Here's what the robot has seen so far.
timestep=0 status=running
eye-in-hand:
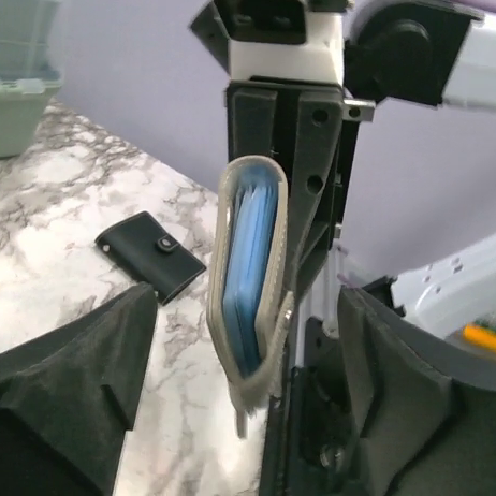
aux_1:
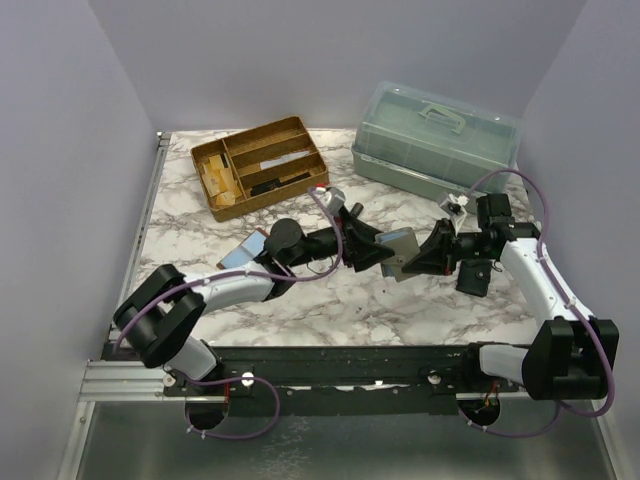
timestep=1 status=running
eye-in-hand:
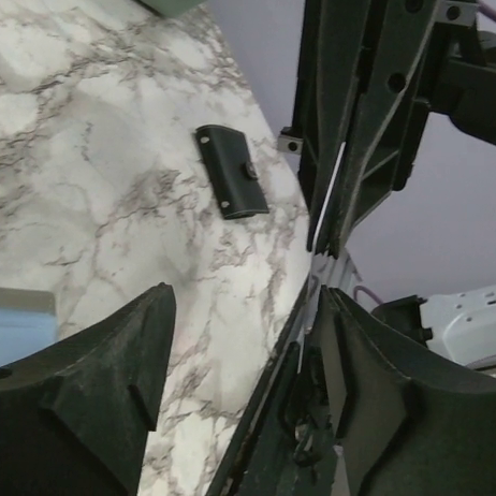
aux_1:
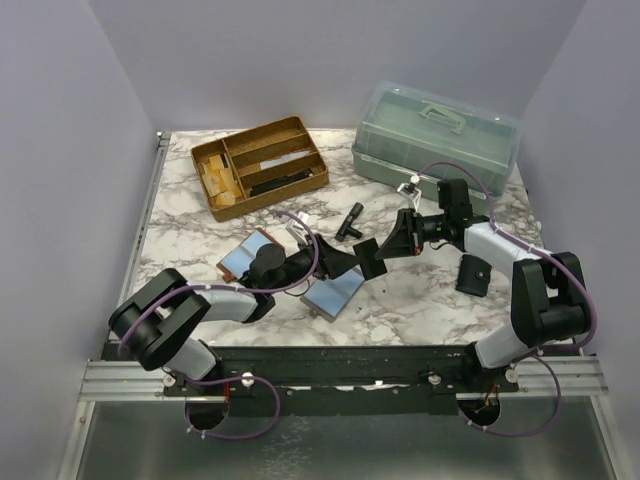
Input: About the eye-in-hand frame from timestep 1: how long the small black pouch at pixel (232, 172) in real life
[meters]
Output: 0.107 metres
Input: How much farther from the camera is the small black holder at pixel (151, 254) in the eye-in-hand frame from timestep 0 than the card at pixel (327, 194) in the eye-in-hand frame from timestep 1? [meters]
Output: 0.288 metres
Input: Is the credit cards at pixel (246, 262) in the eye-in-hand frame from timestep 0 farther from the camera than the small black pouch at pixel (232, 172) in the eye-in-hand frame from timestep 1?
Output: No
